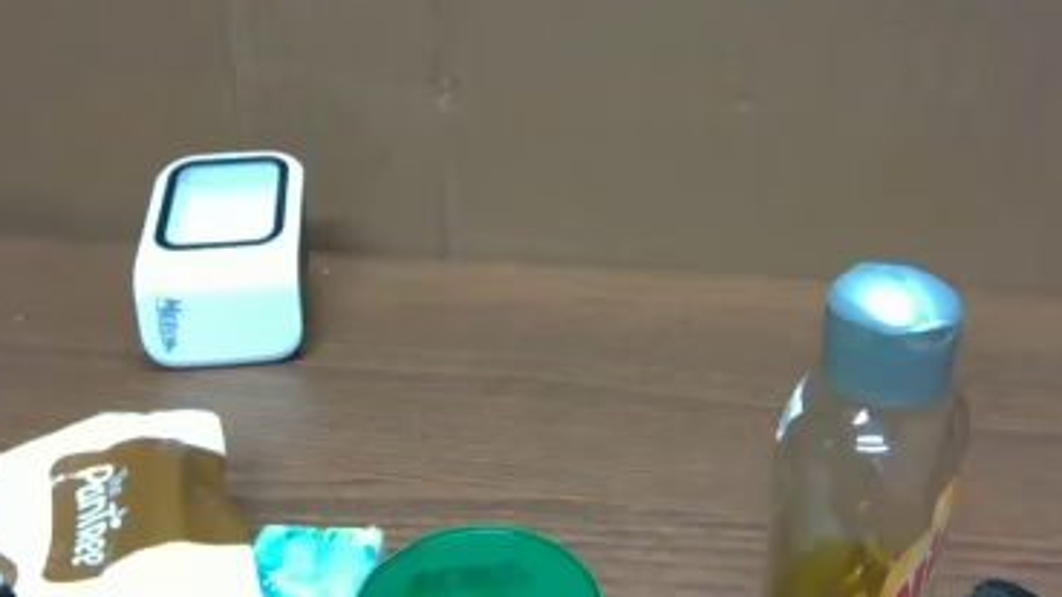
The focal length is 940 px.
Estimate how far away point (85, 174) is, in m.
0.705
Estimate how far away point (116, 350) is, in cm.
54.7
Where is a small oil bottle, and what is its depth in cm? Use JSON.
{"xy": [875, 416], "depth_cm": 22.1}
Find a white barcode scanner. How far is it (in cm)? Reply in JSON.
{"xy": [220, 252], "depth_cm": 51.2}
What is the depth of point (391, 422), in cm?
47.1
